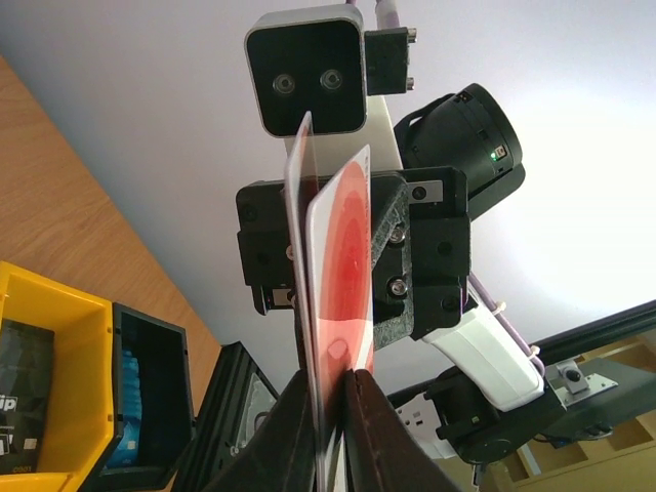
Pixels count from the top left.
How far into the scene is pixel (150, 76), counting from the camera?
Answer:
It's roughly 607mm from the lens.
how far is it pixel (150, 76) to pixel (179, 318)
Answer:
It's about 385mm.
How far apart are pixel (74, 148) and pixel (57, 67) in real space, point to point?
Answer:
roughly 121mm
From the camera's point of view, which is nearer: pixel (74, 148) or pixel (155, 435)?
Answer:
Pixel (155, 435) is closer.
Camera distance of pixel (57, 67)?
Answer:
About 599mm from the camera.
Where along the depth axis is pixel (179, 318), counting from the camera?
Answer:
I'd estimate 670mm.
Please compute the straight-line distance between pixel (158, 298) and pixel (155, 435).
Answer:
Around 227mm, point to point.
